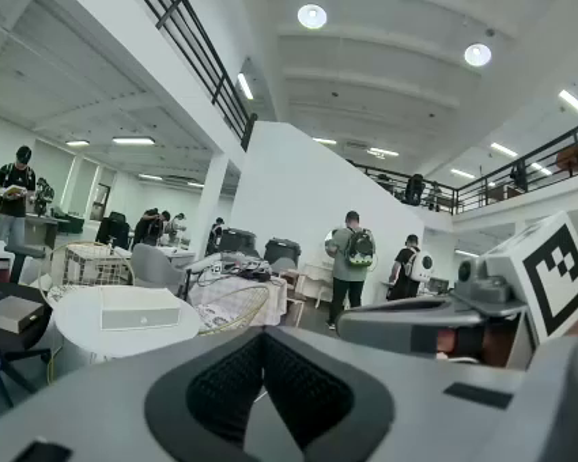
(1) Camera distance of point <108, 97>? Round it.
Solution: 2.1 meters
(2) Taking depth into account, what's the distance between point <138, 196> and point <208, 94>? Round it.
Solution: 4.4 meters
(3) Estimate depth: point <231, 155>. Round it.
Solution: 3.8 meters
(4) Camera-to-point <309, 38> range? Round it.
Solution: 4.0 meters
(5) What distance is point <212, 114> from the camera at? Round it.
Solution: 2.8 meters
(6) What's the camera's distance to point <415, 144>? Round it.
Solution: 7.4 meters
(7) Of point <208, 94> and point <138, 196>, which one is farther from the camera?
Solution: point <138, 196>
(8) How far off is point <212, 114> from point <231, 155>? Round it.
Solution: 1.0 meters
